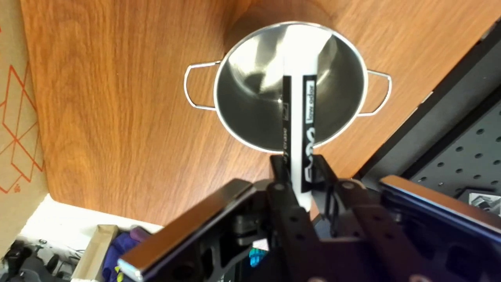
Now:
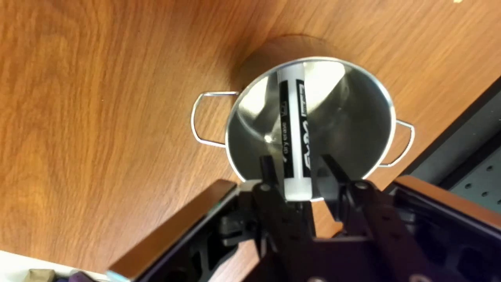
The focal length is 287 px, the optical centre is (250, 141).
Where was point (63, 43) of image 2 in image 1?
[77, 27]
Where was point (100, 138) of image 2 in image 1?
[121, 107]
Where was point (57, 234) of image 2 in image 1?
[102, 189]
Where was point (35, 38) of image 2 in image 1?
[54, 25]
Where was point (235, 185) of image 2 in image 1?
moved
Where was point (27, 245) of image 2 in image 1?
[81, 199]
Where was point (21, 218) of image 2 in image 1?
[73, 177]
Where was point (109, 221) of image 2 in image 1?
[141, 177]
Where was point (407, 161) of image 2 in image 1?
[407, 110]
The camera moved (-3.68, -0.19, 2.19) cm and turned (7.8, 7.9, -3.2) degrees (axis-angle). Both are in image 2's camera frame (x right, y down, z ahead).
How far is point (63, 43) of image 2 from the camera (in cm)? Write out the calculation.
In image 1: (77, 27)
Lens distortion: small
With the camera's turn undone = (77, 27) rotated by (-7.8, -7.9, 3.2) degrees = (34, 51)
Parallax in x = 34 - 63 = -29 px
Pixels from centre = 34 - 250 = -216 px
Depth = (focal length × move right - pixels from centre × move ahead) / parallax = (287 × (-3.68) - (-216) × 2.19) / (-29) = (-1056.16 - (-473.04)) / (-29) = -583.12 / (-29) = 20.1 cm
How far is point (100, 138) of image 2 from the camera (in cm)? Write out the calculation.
In image 1: (121, 107)
Lens distortion: small
With the camera's turn undone = (121, 107) rotated by (-7.8, -7.9, 3.2) degrees = (73, 136)
Parallax in x = 73 - 100 = -27 px
Pixels from centre = 73 - 250 = -177 px
Depth = (focal length × move right - pixels from centre × move ahead) / parallax = (287 × (-3.68) - (-177) × 2.19) / (-27) = (-1056.16 - (-387.63)) / (-27) = -668.53 / (-27) = 24.8 cm
